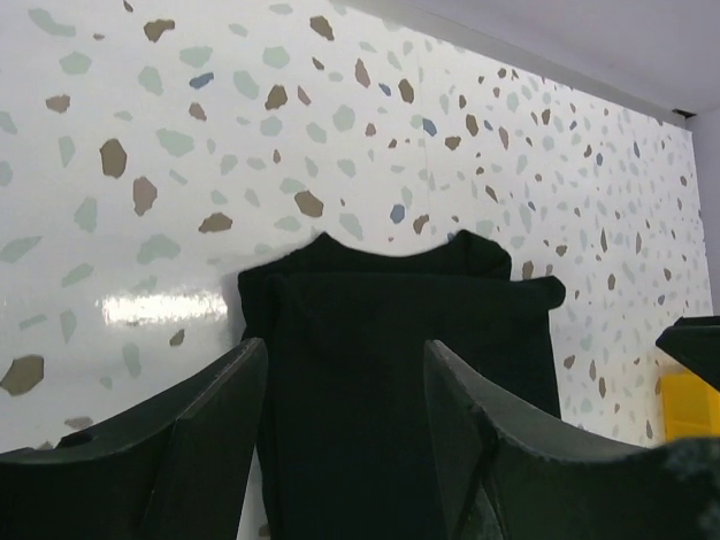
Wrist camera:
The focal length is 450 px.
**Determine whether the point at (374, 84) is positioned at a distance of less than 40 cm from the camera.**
Yep

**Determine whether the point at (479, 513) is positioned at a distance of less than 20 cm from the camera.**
Yep

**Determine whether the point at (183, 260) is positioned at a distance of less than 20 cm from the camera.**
Nope

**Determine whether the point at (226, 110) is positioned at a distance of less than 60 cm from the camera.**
Yep

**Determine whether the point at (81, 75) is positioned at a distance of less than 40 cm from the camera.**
Yep

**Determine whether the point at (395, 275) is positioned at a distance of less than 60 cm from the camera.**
Yep

